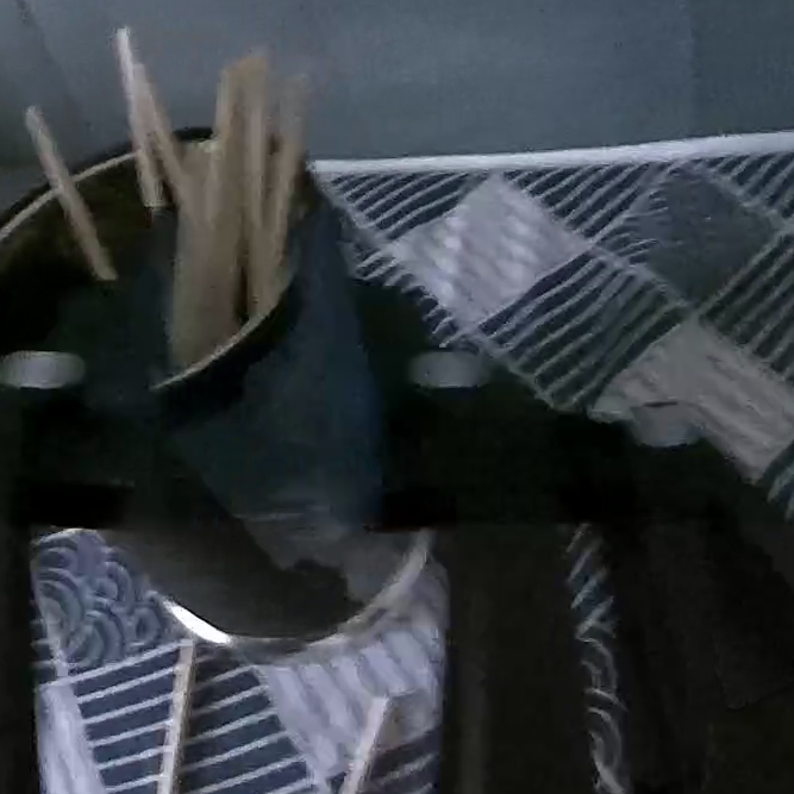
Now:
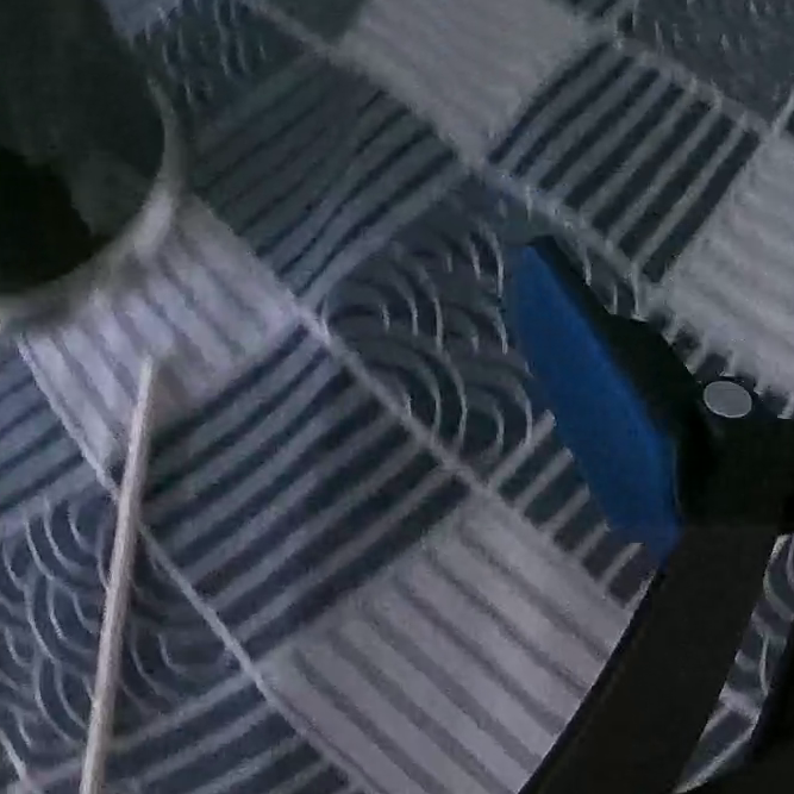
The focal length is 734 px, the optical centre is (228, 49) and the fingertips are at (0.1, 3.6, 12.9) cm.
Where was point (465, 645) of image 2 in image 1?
out of view
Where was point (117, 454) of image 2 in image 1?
[338, 768]
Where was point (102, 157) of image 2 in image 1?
[370, 547]
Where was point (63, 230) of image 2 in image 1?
[328, 601]
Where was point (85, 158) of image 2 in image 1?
[355, 550]
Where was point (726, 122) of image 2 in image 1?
out of view
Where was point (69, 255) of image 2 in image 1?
[324, 616]
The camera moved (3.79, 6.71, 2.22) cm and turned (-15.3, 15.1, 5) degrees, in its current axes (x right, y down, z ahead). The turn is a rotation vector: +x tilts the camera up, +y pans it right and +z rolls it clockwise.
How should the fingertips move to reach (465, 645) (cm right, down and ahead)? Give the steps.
In image 1: out of view, so can't triangulate
Depth by eye ≈ 12.5 cm
Right of the camera ≈ 5.7 cm
Down from the camera ≈ 14.3 cm
From the fingertips = (right, down, depth) - fingertips = (5.7, 14.3, 12.5) - (0.1, 3.6, 12.9) = (5.6, 10.7, -0.4) cm
Between the fingers? no
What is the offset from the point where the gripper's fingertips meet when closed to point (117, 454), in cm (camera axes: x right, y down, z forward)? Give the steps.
In image 1: (338, 768)
Lens distortion: too large to triangulate
Depth by eye ≈ 18.5 cm
Right of the camera ≈ -3.2 cm
Down from the camera ≈ 11.6 cm
From the fingertips = (right, down, depth) - fingertips = (-3.2, 11.6, 18.5) - (0.1, 3.6, 12.9) = (-3.3, 8.0, 5.6) cm
Between the fingers? no
